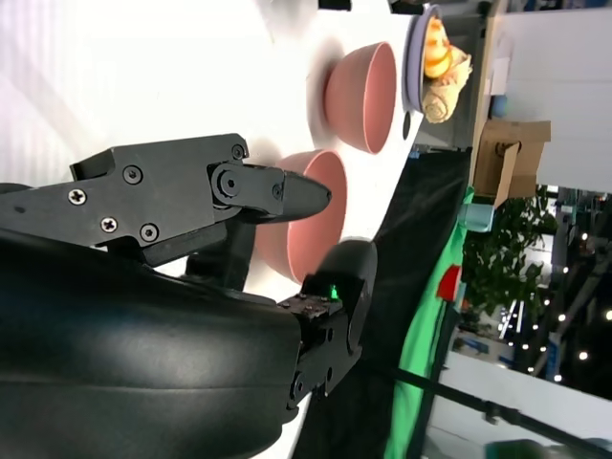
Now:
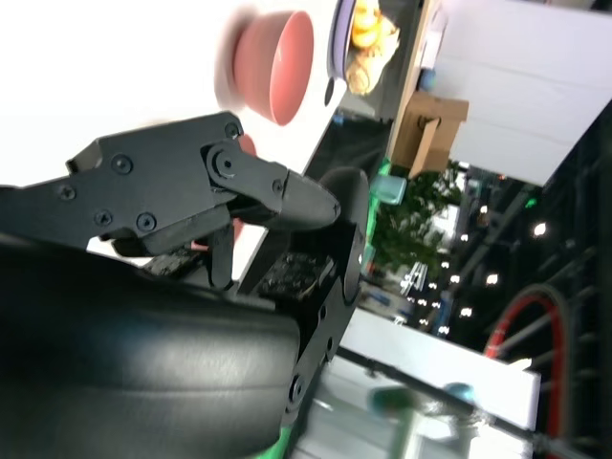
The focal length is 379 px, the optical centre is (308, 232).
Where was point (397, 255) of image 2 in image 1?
[491, 294]
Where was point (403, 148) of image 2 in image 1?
[483, 178]
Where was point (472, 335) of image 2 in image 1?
[599, 382]
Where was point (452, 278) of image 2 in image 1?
[560, 317]
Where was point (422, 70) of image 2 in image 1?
[492, 97]
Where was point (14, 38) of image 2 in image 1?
[167, 90]
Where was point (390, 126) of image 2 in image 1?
[470, 154]
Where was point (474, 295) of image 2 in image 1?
[590, 335]
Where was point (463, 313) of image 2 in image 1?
[581, 357]
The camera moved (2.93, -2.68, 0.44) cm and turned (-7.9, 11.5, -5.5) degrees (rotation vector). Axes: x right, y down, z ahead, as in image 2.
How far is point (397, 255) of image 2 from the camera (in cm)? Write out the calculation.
Match in image 1: (491, 294)
Lens distortion: small
Without the rotation = (491, 294) rotated by (7.9, -11.5, 5.5) degrees = (399, 251)
Parallax in y = 251 - 255 = -4 px, too small to triangulate
Depth: about 347.1 cm
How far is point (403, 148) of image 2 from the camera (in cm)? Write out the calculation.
Match in image 1: (483, 178)
Lens distortion: small
Without the rotation = (483, 178) rotated by (7.9, -11.5, 5.5) degrees = (407, 142)
Parallax in y = 142 - 148 = -6 px, too small to triangulate
Depth: about 188.1 cm
